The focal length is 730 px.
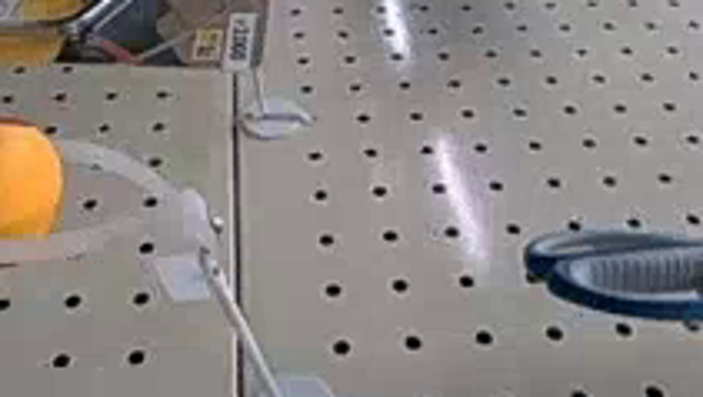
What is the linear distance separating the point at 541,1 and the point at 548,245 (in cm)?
29.3

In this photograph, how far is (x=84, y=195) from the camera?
34.0 centimetres

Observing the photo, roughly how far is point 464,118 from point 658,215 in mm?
108

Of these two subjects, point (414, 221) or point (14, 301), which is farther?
point (414, 221)

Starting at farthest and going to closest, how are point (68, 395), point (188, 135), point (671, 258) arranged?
1. point (188, 135)
2. point (68, 395)
3. point (671, 258)

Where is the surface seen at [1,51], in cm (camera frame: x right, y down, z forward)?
(-14.4, -6.0, 28.4)

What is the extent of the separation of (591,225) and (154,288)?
201mm

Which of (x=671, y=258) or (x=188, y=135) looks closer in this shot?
(x=671, y=258)

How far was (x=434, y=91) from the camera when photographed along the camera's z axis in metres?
0.42

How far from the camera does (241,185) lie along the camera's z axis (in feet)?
1.16

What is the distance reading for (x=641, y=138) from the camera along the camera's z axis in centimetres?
39.7

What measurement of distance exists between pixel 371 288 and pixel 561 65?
0.696 feet

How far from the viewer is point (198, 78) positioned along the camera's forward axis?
0.42 m

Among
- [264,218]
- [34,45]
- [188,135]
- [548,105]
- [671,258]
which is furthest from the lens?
[548,105]

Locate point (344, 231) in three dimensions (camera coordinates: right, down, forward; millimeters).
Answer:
(-4, 15, 334)

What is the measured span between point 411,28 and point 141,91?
176 mm

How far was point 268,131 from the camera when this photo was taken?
381mm

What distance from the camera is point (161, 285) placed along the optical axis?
30.5 cm

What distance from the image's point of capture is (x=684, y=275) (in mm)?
232

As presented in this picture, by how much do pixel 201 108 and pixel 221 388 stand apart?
17.6 centimetres

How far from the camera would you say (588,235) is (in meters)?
0.27

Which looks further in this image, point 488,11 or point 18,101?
point 488,11

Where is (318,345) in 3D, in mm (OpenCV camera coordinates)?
(-14, 58, 290)
